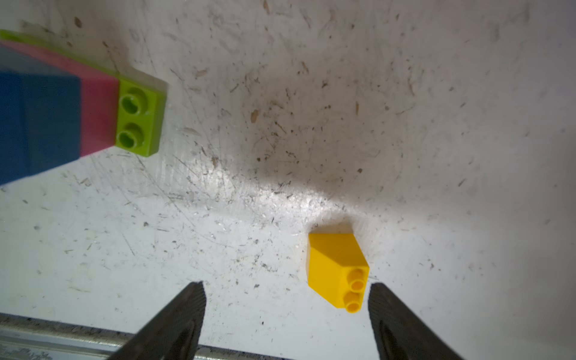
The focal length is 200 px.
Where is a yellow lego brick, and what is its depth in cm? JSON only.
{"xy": [337, 265], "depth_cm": 11.3}
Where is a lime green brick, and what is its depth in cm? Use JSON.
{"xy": [141, 100], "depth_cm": 9.2}
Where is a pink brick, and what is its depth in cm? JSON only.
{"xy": [100, 85], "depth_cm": 8.3}
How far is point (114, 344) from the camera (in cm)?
16.9
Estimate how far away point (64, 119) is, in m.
0.073
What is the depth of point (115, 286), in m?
0.149
